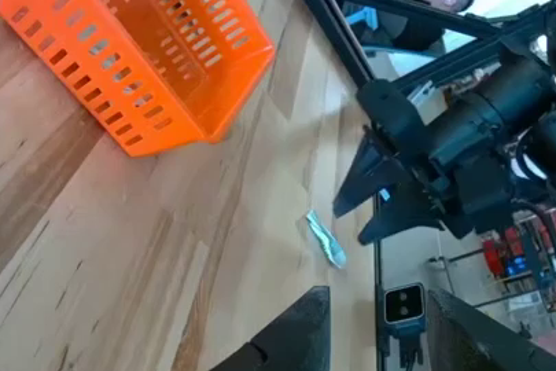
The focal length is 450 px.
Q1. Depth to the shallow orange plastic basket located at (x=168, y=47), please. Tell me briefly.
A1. About 12.2 inches.

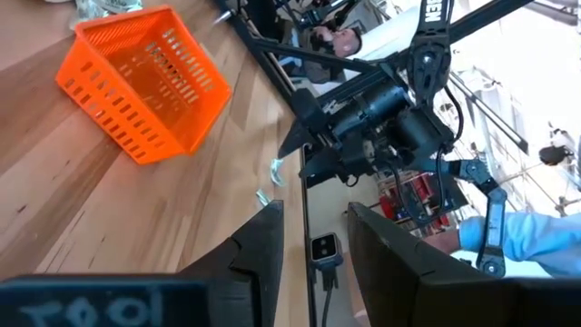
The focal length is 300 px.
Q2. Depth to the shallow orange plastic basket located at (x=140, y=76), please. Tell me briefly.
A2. About 12.1 inches.

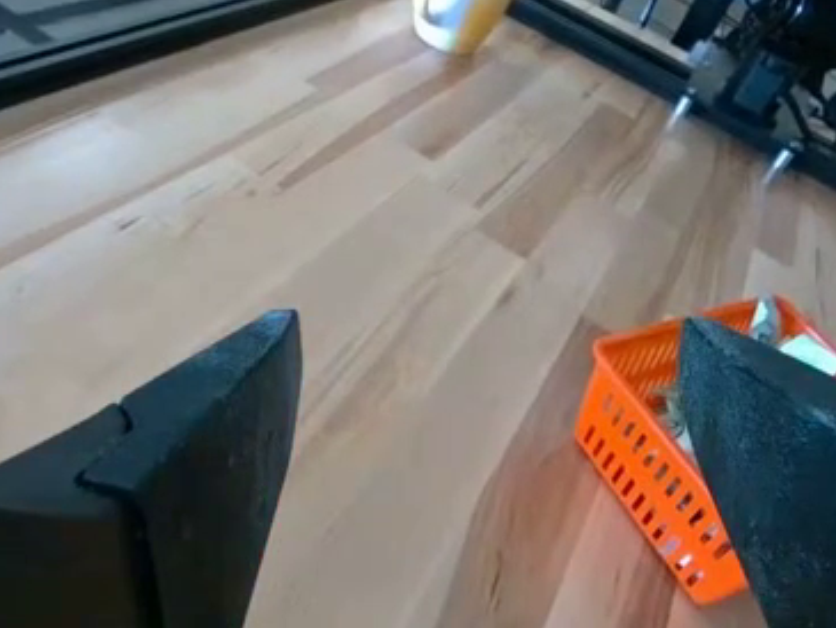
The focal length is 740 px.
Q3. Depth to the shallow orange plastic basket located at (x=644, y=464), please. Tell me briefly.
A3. About 12.2 inches.

